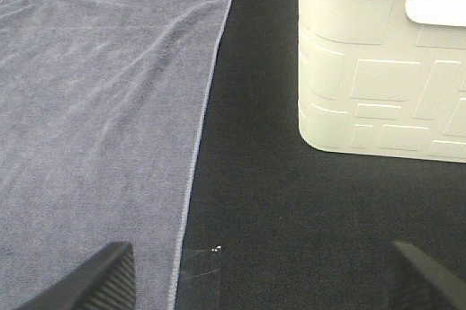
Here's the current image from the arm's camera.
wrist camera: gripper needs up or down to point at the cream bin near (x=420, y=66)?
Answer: up
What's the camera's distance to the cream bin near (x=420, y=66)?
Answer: around 13.4 inches
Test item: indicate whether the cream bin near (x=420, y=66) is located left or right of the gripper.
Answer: right
